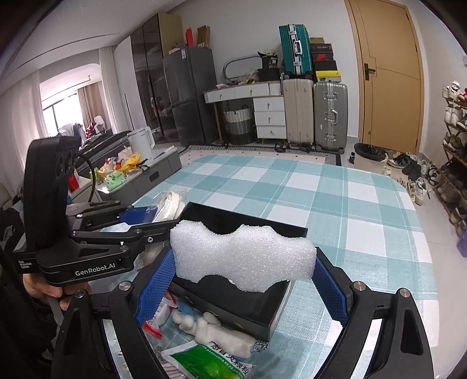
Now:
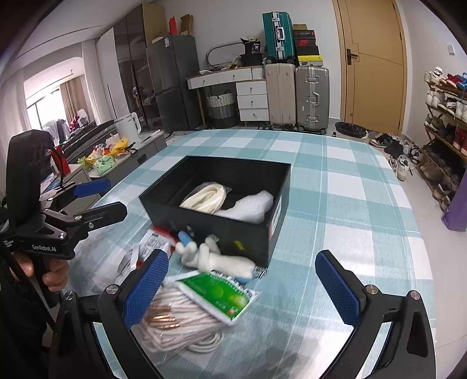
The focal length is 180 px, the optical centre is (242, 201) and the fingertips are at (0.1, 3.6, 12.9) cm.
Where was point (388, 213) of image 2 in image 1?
[407, 272]
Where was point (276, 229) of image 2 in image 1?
[282, 308]
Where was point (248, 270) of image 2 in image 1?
[247, 348]
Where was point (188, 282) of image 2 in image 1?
[183, 358]
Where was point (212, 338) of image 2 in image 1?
out of view
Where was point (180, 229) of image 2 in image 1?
[179, 295]
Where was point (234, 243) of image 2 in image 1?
[234, 323]
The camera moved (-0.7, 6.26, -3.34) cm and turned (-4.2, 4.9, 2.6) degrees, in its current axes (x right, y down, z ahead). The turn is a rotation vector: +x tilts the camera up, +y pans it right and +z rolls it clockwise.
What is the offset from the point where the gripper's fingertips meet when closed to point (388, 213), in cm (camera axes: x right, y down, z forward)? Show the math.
In image 1: (407, 272)
Lens distortion: too large to triangulate
Depth by eye ~ 22.8 cm
Right of the camera ~ 24.6 cm
Down from the camera ~ 2.0 cm
From the fingertips = (right, down, depth) - fingertips = (24.6, 2.0, 22.8) - (0.1, 3.6, 12.9) = (24.5, -1.6, 9.9) cm
Would closing now pinch that exact spot? no
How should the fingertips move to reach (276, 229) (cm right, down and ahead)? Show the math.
In image 1: (282, 308)
Lens distortion: too large to triangulate
Depth by eye ~ 19.9 cm
Right of the camera ~ 3.9 cm
Down from the camera ~ 3.2 cm
From the fingertips = (right, down, depth) - fingertips = (3.9, 3.2, 19.9) - (0.1, 3.6, 12.9) = (3.8, -0.4, 7.0) cm
Would closing now pinch that exact spot? no
